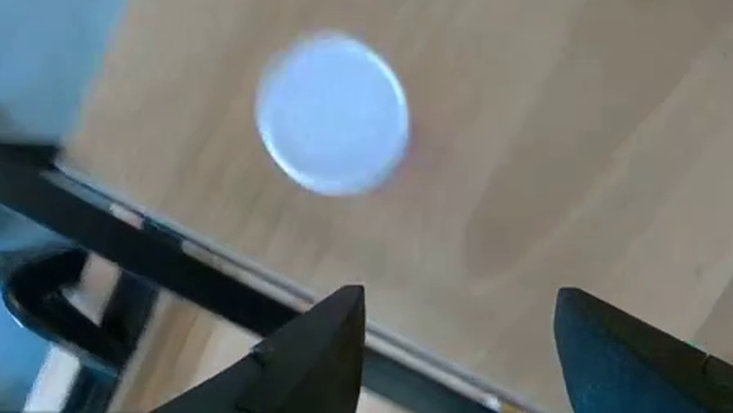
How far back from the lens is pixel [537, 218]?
Approximately 15 cm
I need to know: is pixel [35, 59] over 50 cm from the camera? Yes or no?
Yes
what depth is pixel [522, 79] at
Approximately 15 cm
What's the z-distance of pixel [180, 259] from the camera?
Approximately 13 cm
